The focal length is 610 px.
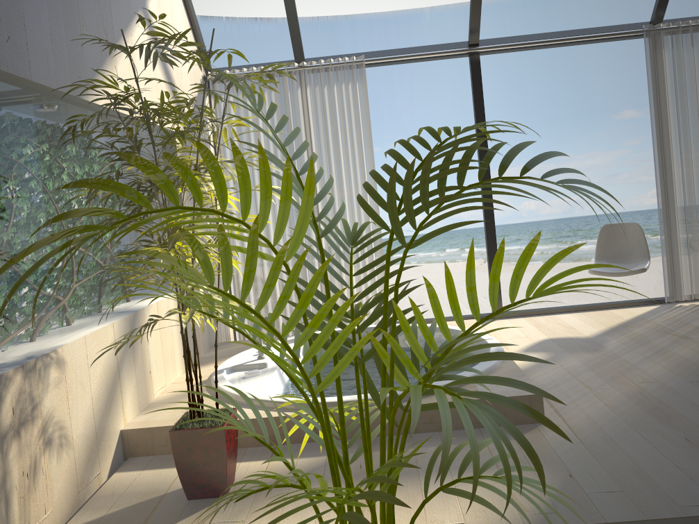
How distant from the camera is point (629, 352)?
3.54m

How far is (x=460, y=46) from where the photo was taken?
15.1 ft

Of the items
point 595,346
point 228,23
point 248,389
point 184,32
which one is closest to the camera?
point 184,32

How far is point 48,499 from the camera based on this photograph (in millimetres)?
2123

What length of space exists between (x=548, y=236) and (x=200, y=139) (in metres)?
13.7

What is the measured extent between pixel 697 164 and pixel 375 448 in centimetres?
350

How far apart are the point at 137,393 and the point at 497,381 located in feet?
7.85

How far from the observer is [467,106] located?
1461cm

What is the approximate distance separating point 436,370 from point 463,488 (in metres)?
1.17

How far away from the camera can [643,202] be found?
14.0m

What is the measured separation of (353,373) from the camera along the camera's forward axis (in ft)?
11.9

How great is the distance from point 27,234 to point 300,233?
61.9 inches

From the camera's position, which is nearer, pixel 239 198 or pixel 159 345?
pixel 159 345

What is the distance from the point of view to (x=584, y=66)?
1397cm

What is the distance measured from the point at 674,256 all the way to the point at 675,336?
1.09m

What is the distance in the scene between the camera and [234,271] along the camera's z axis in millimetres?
4738

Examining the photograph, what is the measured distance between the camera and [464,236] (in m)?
15.0

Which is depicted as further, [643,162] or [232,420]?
[643,162]

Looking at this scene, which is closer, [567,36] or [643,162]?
[567,36]

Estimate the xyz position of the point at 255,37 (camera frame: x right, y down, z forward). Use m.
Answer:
(-2.20, -5.24, 14.03)

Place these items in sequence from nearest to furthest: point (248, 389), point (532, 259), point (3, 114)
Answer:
point (3, 114)
point (248, 389)
point (532, 259)

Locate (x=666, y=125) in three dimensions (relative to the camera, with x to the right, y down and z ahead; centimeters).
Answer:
(236, -101, 451)

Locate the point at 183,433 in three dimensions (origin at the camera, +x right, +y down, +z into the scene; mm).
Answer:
(-586, 603, 2213)
